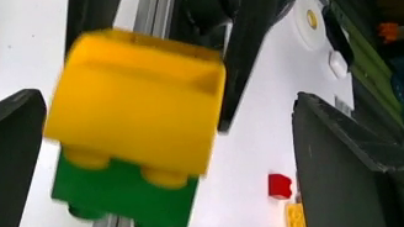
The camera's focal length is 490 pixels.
distance, fingertips to the green brick near (125, 197) (mm): 54
